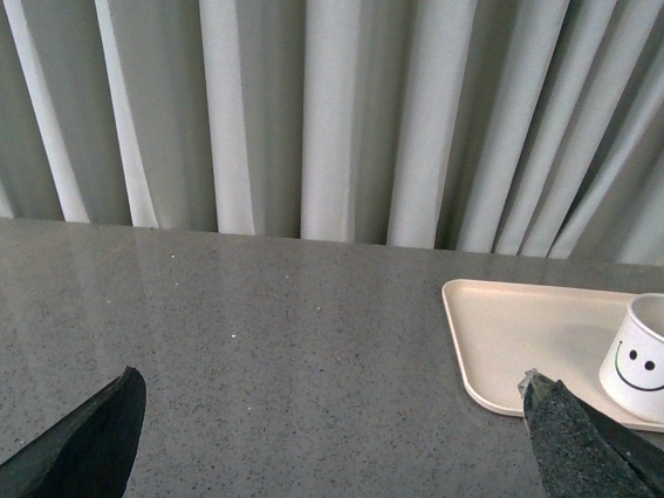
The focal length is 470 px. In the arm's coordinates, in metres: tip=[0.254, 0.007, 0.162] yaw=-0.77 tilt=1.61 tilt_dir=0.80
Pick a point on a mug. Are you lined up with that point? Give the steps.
Mug: at (631, 372)
Where the gripper would land if lowered straight down: below the picture
Gap right in the picture ≈ 0.294 m
Gap up in the picture ≈ 0.241 m
Picture right, in the arm's axes = (cos(yaw), sin(yaw)) = (cos(-0.77), sin(-0.77)) = (0.718, -0.696)
Picture up, in the arm's axes = (-sin(yaw), cos(yaw)) = (0.696, 0.718)
Move = gap right × picture right + gap up × picture up = 0.294 × (0.718, -0.696) + 0.241 × (0.696, 0.718) = (0.379, -0.032) m
Target = tip + move = (0.254, 0.007) + (0.379, -0.032) = (0.633, -0.025) m
Length of the move = √(0.379² + (-0.032)²) = 0.380 m
Lined up (within 0.02 m)? 0.380 ≥ 0.02, so no
